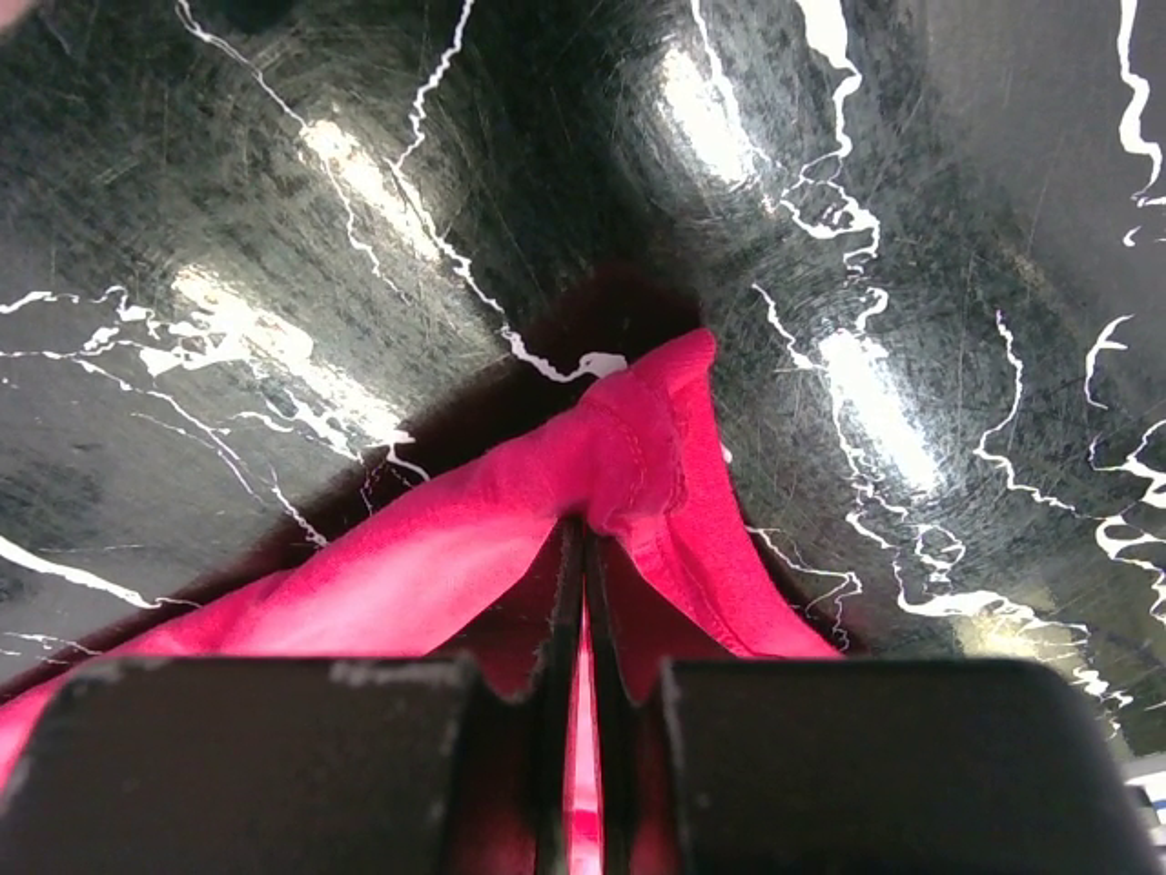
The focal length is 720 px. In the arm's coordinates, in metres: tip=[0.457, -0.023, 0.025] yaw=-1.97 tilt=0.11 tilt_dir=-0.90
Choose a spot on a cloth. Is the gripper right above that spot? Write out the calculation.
Cloth: at (629, 460)
Where the gripper would land: (578, 477)
Error right in the picture ≈ 0.009 m
Error up in the picture ≈ 0.022 m
Picture right, in the arm's axes = (cos(yaw), sin(yaw)) = (cos(-1.97), sin(-1.97)) = (-0.389, -0.921)
Picture up, in the arm's axes = (-sin(yaw), cos(yaw)) = (0.921, -0.389)
Move = error right × picture right + error up × picture up = 0.009 × (-0.389, -0.921) + 0.022 × (0.921, -0.389) = (0.017, -0.017) m
Target = tip + move = (0.457, -0.023) + (0.017, -0.017) = (0.474, -0.040) m
Length of the move = √(0.017² + (-0.017)²) = 0.024 m
Lined up (within 0.02 m)? 0.024 ≥ 0.02, so no
